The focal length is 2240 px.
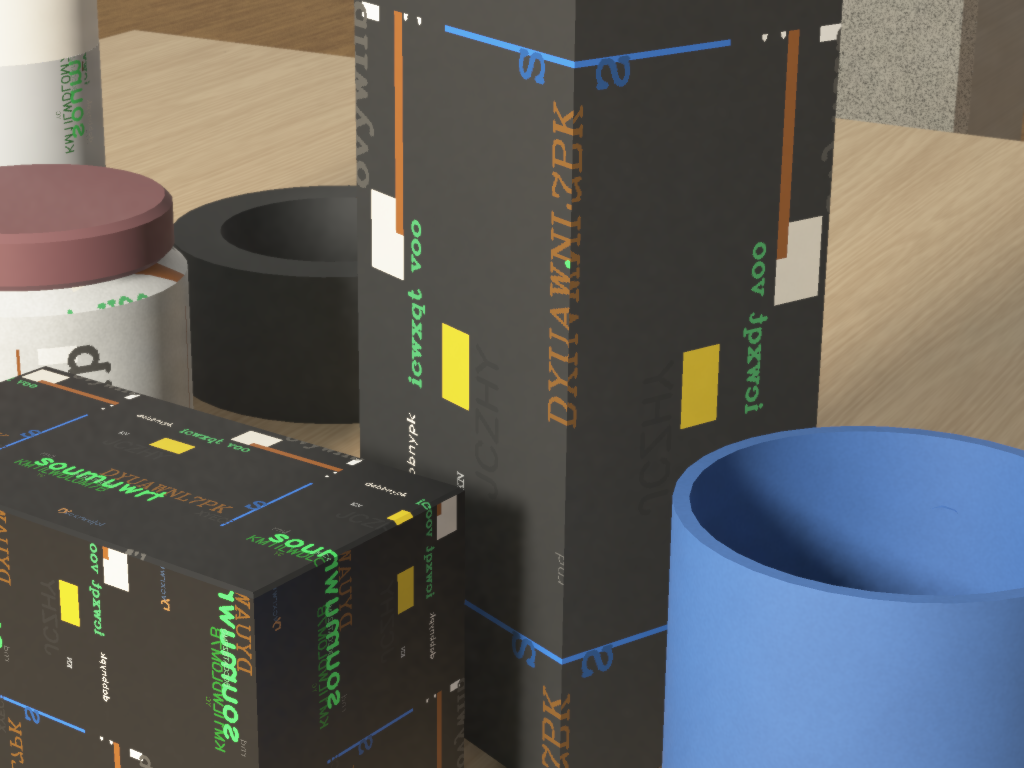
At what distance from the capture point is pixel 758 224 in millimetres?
471

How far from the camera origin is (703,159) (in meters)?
0.457

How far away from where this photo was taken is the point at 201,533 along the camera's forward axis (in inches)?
16.88

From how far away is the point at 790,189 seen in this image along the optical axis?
47.4 centimetres

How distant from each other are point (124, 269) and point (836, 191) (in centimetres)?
47.0

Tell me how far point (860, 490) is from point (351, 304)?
0.908ft

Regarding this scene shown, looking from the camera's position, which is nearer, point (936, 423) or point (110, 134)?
point (936, 423)

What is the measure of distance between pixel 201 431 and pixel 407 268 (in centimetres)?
5.8

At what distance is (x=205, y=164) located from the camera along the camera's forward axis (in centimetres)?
100.1

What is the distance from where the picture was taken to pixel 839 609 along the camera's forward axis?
0.368 m

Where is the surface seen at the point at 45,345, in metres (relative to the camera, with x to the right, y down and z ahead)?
(-0.116, -0.010, 0.559)

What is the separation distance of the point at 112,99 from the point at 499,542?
0.689 m

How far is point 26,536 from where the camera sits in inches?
17.22

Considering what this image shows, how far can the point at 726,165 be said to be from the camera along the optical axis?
461mm

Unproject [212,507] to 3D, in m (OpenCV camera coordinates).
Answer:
(-0.059, 0.024, 0.441)

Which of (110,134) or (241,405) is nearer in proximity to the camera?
(241,405)

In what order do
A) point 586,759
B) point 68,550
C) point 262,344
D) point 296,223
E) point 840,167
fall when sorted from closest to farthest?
1. point 68,550
2. point 586,759
3. point 262,344
4. point 296,223
5. point 840,167

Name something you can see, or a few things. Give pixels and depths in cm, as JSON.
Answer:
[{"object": "mug", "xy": [839, 647], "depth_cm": 37.1}]
